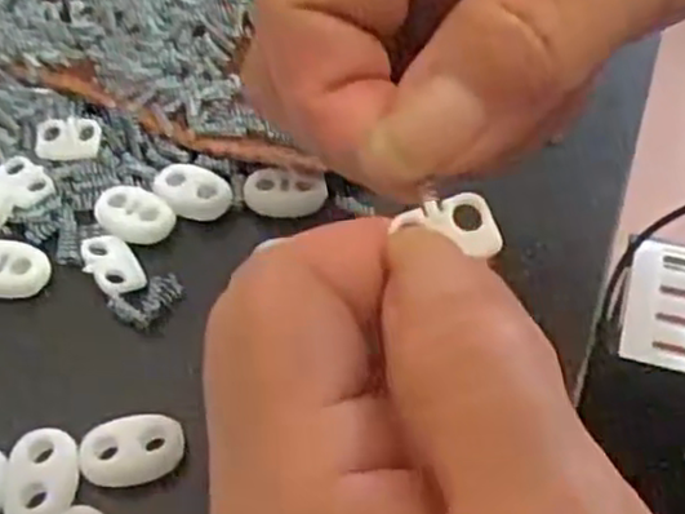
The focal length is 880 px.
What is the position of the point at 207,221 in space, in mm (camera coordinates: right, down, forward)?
(-37, -10, 240)

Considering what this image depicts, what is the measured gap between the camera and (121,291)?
22.4 centimetres

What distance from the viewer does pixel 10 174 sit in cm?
25.1

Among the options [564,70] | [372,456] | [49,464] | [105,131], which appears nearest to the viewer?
[372,456]

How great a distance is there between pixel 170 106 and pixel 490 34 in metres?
0.14

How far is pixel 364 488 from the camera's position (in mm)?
114

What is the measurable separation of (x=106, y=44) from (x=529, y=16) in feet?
0.58

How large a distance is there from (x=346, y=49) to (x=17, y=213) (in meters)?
0.13

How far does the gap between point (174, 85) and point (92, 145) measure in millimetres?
31

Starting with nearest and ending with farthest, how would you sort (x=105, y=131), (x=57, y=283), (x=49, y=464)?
(x=49, y=464) < (x=57, y=283) < (x=105, y=131)

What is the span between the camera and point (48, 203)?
0.803 ft

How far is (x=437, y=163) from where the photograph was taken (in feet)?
0.48

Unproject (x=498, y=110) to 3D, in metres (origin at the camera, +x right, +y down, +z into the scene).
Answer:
(0.026, -0.024, 0.144)

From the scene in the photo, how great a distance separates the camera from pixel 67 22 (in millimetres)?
290

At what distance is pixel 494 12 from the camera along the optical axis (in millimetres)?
140

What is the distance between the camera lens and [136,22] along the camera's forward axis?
0.28 meters

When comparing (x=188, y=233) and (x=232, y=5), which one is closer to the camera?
(x=188, y=233)

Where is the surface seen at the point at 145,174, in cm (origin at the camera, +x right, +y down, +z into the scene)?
(-5.5, -2.3, 25.0)

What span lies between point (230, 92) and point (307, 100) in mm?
118

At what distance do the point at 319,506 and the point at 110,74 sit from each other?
0.19m

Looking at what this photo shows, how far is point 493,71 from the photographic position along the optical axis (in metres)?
0.14

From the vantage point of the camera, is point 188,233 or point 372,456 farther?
point 188,233
